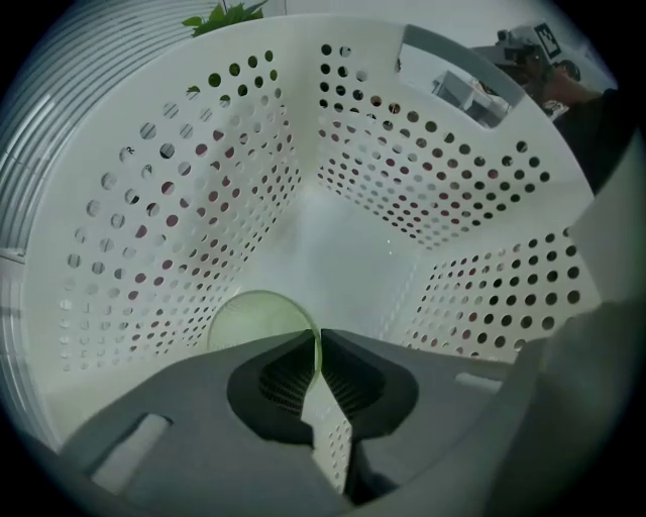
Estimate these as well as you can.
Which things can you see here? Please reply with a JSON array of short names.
["white perforated basket", "pale green round object", "grey and black gripper", "green leaves"]
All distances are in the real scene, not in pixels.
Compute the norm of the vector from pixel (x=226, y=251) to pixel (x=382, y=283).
20 cm
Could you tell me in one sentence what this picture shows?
A wrist or gripper camera looks down into a white basket full of round holes, with a pale green round object by the gripper's dark jaws and some green leaves beyond the rim.
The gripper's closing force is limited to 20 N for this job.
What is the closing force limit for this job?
20 N
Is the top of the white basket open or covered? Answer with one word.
Open
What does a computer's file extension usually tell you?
The type of file
